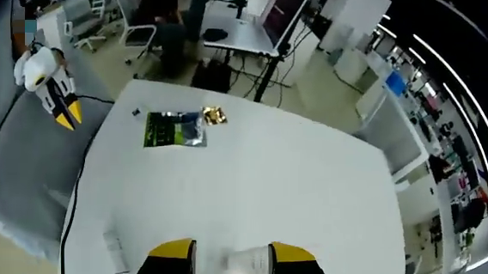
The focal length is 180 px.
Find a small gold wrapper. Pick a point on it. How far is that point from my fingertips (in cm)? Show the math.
Where the fingertips would meet: pixel (245, 233), depth ≈ 12.8 cm
Small gold wrapper: pixel (214, 116), depth ≈ 50.2 cm
Ahead = object depth − fingertip depth = 50.2 − 12.8 = 37.4 cm
Right of the fingertips ≈ -5.7 cm
Down from the fingertips ≈ -17.7 cm
Distance = √(ahead² + right² + down²) = √(37.4² + (-5.7)² + (-17.7)²) = 41.8 cm
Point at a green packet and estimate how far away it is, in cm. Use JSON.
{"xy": [168, 128], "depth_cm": 44.1}
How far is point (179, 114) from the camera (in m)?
0.473
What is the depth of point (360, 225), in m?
0.451
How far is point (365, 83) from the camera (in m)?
2.714
